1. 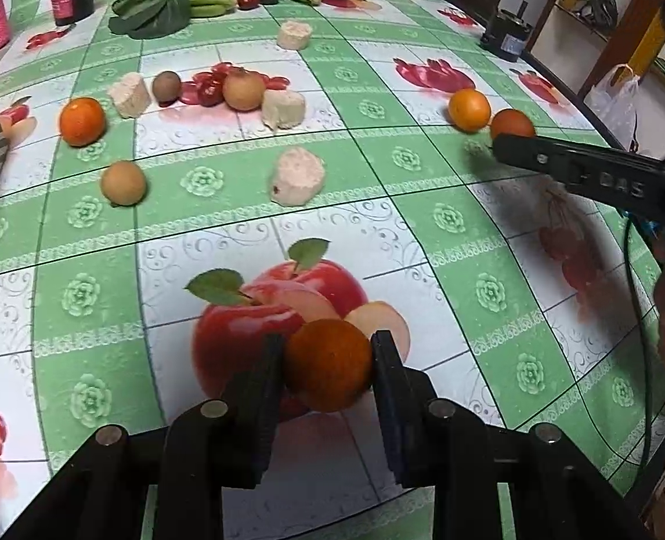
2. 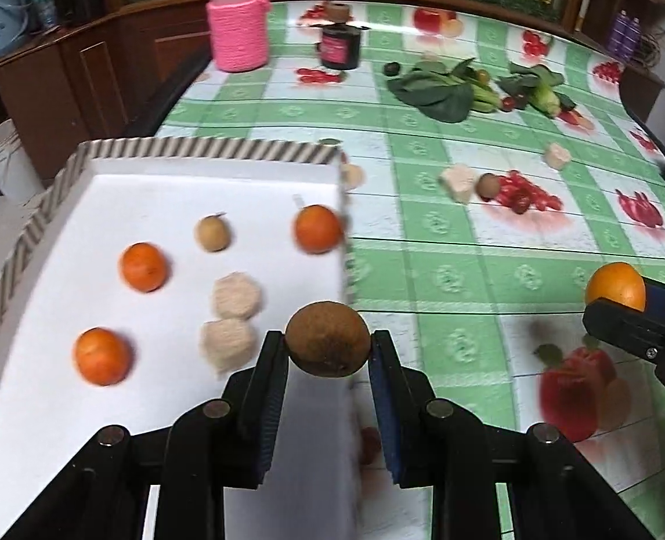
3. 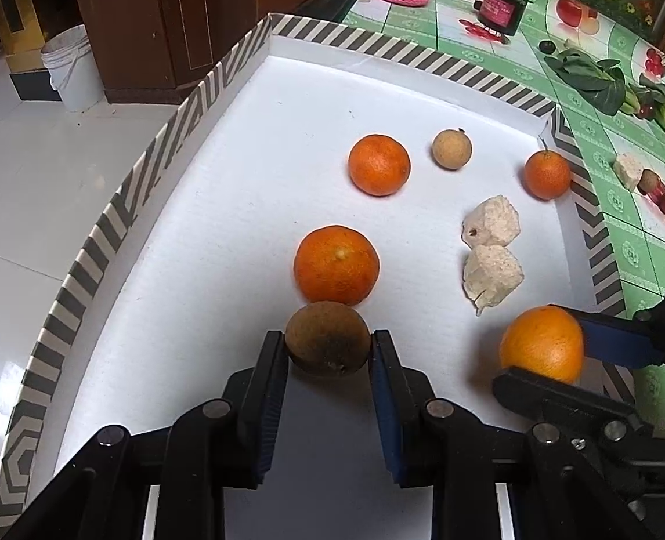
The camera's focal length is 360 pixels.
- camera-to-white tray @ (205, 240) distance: 15.2 centimetres
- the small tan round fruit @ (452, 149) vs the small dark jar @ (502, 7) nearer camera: the small tan round fruit
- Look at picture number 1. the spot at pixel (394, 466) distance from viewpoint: 7.5 centimetres
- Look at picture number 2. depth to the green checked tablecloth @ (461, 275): 24.2 centimetres
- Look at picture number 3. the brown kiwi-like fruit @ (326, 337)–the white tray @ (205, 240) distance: 7.6 centimetres
